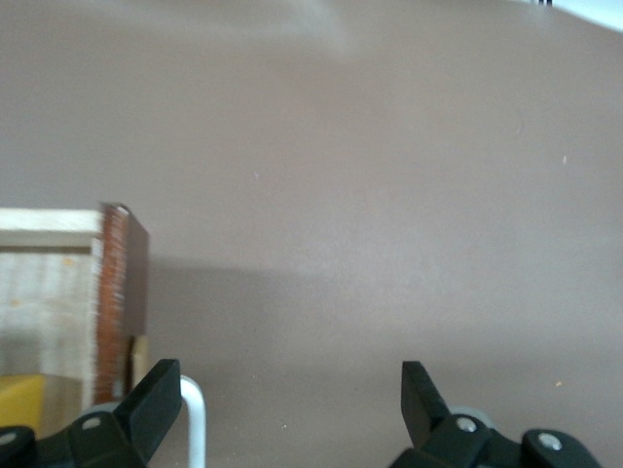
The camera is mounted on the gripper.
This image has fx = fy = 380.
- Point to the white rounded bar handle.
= [197, 420]
